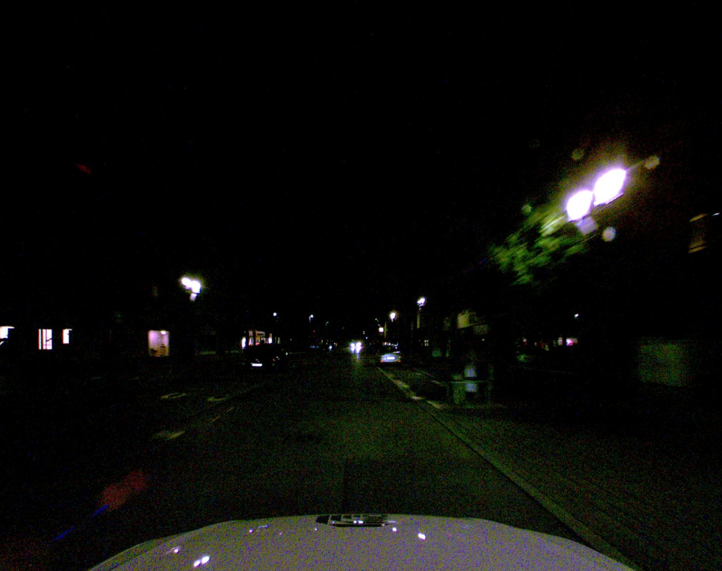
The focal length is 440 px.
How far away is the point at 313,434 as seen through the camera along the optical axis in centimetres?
764

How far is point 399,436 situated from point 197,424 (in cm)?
429

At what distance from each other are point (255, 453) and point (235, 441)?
96 cm

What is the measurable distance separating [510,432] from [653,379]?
16.4 ft

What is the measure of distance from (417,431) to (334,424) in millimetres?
1706

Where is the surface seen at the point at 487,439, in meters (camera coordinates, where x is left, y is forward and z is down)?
(-2.06, 6.97, 2.43)

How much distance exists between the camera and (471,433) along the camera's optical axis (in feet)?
24.4

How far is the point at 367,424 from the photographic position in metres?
8.60

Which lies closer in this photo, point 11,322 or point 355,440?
point 355,440

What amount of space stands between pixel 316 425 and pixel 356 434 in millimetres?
1245

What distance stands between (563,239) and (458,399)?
5.08m

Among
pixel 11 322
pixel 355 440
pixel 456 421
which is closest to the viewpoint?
pixel 355 440

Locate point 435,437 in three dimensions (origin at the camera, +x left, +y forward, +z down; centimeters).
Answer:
(-128, 732, 254)

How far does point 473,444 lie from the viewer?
668cm

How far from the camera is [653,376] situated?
10118 mm

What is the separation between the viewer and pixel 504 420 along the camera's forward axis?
8.42 meters

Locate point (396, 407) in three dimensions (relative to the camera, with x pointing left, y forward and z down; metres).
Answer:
(-0.91, 11.02, 3.04)

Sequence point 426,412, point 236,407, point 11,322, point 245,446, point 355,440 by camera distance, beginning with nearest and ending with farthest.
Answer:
point 245,446
point 355,440
point 426,412
point 236,407
point 11,322

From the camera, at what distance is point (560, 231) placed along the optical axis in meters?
12.0

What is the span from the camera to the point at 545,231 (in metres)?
10.2

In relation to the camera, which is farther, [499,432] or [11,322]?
[11,322]

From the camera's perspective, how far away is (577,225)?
952cm

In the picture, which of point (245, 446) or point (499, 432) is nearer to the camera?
point (245, 446)
